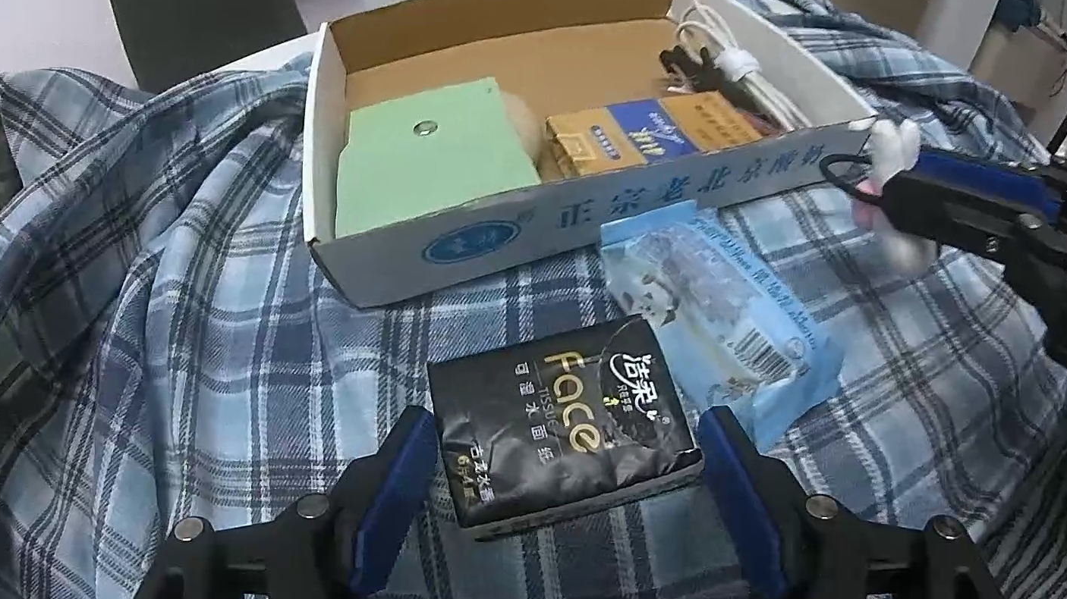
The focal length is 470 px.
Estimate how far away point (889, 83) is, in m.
0.26
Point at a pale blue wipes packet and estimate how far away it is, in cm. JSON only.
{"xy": [722, 327], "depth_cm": 11.6}
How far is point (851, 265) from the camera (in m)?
0.17
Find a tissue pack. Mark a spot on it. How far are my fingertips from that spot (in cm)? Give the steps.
Where the fingertips would meet: pixel (567, 412), depth ≈ 13.1 cm
Tissue pack: pixel (566, 434), depth ≈ 11.1 cm
Ahead = object depth - fingertip depth = 11.1 - 13.1 = -2.0 cm
Right of the fingertips ≈ 0.0 cm
Down from the fingertips ≈ 0.0 cm
Distance = √(ahead² + right² + down²) = √((-2.0)² + 0.0² + 0.0²) = 2.0 cm
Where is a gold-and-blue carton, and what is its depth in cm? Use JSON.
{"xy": [644, 135], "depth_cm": 18.4}
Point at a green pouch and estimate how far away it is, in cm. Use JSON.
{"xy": [429, 164], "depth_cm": 15.7}
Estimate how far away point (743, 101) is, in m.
0.21
